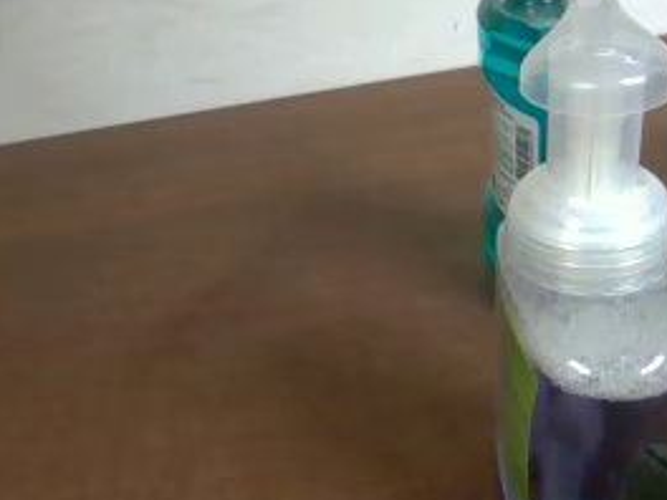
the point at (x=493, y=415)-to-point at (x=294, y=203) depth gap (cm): 14
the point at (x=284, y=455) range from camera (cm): 32
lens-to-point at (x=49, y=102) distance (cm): 61
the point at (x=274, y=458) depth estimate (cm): 32
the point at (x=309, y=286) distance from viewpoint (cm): 40
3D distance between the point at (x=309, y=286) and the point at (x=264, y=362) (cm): 6
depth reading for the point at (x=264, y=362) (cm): 36
